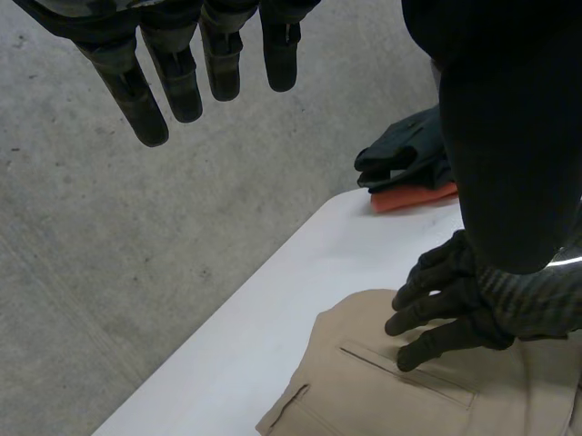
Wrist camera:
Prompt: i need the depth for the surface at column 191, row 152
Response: Roughly 29.1in

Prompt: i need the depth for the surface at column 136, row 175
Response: Roughly 25.9in

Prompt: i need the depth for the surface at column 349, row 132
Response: Roughly 43.5in

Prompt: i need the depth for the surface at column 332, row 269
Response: Roughly 24.4in

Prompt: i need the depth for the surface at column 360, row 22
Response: Roughly 48.3in

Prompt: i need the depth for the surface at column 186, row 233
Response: Roughly 27.9in

